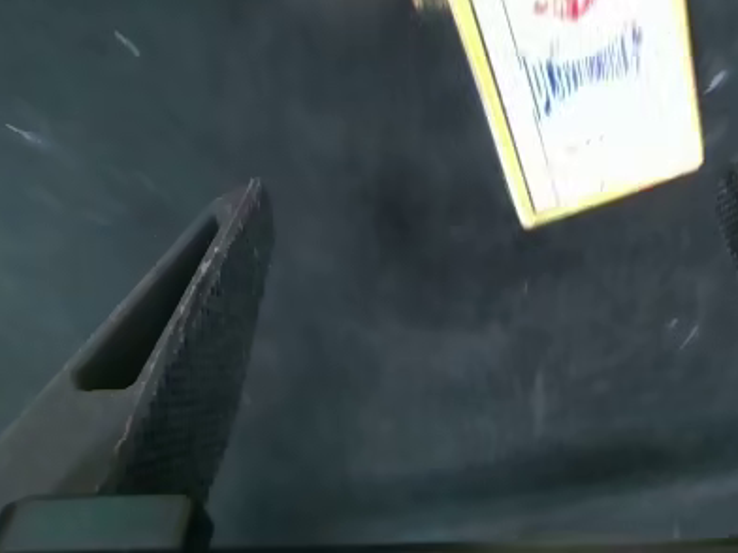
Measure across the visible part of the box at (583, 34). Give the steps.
Real size ≈ 6.1 cm
Opposite edges: (471, 68), (686, 4)
Size in pixels = √((686 - 471)² + (68 - 4)²) = 224 px
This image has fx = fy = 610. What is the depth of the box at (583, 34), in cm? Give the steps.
Depth = focal length × real size / size in pixels = 610 × 6.1 / 224 = 16.6 cm
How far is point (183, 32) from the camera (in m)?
0.168
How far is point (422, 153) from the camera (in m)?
0.196
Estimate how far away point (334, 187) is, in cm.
19.6
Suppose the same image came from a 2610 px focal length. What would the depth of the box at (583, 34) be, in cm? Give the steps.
Depth = focal length × real size / size in pixels = 2610 × 6.1 / 224 = 71.1 cm
